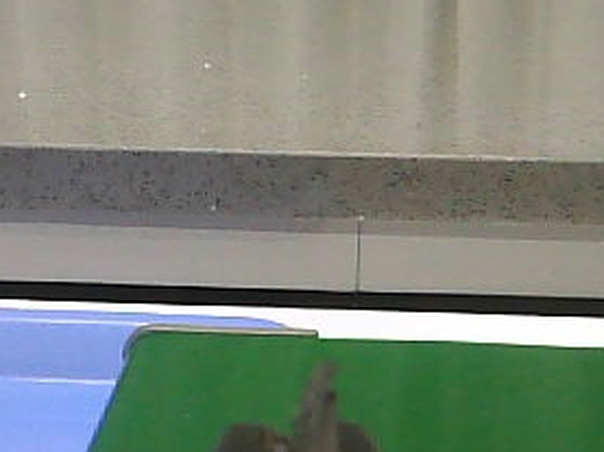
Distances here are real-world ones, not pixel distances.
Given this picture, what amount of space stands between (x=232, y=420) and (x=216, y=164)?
0.797 ft

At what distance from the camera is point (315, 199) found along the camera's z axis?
60.6 cm

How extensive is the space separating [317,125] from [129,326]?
18.8 cm

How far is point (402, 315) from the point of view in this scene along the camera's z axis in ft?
2.053

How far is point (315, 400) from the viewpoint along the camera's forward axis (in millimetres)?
126

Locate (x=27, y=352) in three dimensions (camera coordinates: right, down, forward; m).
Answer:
(-0.137, 0.063, 0.533)

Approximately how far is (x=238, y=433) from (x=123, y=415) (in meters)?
0.275

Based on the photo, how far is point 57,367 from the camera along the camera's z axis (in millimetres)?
534

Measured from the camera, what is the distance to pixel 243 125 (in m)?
0.646

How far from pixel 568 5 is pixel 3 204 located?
0.702 m

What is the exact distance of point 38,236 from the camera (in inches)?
24.70

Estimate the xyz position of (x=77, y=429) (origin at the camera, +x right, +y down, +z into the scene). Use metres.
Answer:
(-0.104, 0.094, 0.491)

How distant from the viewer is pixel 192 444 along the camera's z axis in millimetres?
365

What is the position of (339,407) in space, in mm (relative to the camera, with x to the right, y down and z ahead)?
(14, 66, 389)

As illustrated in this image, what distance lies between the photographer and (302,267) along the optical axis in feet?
2.072

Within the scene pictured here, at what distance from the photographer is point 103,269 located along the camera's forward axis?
63.6cm

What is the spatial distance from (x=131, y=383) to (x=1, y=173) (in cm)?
24.6

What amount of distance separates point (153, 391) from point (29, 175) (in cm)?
24.7
